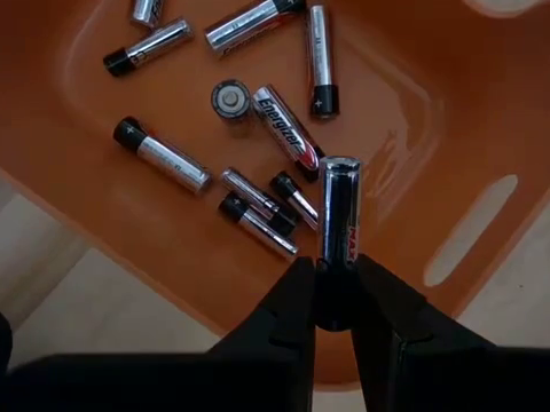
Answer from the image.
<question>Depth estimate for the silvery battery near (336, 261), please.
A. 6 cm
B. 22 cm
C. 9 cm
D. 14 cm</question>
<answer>C</answer>
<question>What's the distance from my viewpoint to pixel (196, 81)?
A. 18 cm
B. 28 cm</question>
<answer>A</answer>
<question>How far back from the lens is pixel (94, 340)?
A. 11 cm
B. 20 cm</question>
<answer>B</answer>
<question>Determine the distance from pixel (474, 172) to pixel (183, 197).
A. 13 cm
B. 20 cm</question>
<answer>A</answer>
